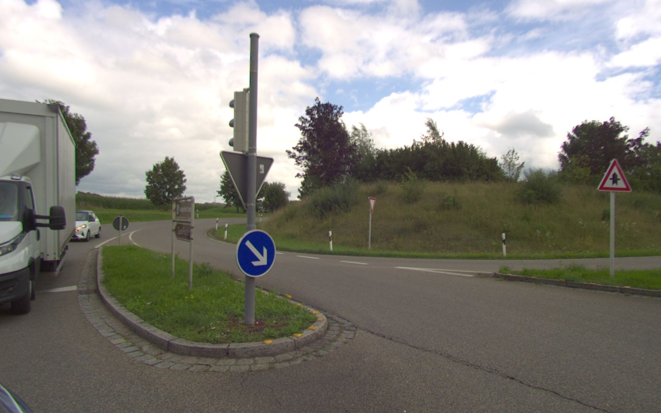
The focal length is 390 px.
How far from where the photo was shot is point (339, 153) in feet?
110

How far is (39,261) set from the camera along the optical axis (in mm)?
7774

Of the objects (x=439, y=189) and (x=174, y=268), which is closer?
(x=174, y=268)

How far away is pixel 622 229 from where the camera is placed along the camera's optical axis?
24.0 metres

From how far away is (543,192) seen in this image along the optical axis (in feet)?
85.6

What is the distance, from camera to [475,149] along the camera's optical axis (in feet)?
118

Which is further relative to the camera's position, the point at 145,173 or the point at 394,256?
the point at 145,173

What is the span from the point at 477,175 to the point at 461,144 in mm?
3217

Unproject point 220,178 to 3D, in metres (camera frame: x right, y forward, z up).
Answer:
(-20.42, 72.75, 5.13)

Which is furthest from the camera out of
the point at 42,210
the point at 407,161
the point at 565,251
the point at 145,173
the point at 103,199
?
the point at 103,199

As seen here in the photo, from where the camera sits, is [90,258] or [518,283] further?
[90,258]

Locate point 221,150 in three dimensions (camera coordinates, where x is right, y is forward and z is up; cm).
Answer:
(-138, 496, 69)

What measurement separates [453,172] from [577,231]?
13055 mm

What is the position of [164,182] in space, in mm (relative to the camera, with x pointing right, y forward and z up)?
(-24128, 56758, 3326)

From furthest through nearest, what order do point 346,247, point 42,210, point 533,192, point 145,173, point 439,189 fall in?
point 145,173, point 439,189, point 533,192, point 346,247, point 42,210

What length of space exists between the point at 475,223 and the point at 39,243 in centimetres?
2082

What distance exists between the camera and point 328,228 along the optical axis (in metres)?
25.5

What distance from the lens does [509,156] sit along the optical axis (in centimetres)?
3635

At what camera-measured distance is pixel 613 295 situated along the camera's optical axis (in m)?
8.01

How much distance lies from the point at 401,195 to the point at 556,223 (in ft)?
32.2

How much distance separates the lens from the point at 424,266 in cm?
1356

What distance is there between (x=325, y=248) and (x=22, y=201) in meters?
15.6

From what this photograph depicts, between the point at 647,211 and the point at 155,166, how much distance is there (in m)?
56.9
